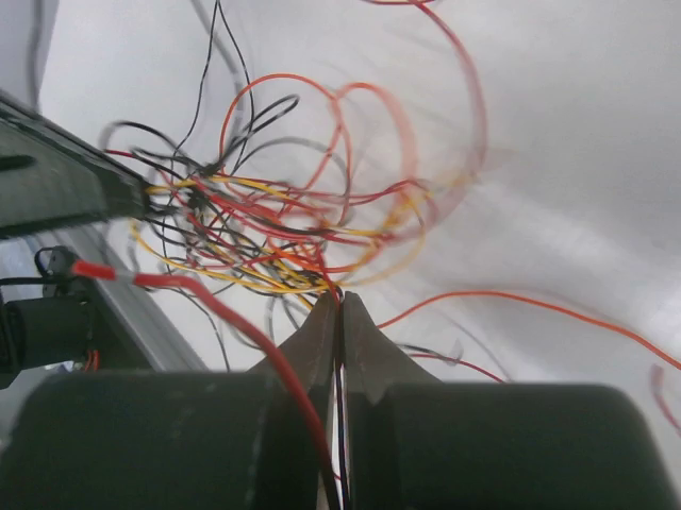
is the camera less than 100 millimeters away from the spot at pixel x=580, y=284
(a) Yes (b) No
(b)
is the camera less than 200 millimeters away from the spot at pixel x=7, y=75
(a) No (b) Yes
(a)
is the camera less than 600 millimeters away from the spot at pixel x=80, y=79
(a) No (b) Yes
(b)
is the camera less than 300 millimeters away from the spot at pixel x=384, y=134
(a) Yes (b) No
(a)
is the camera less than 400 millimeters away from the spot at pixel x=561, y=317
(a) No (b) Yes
(b)
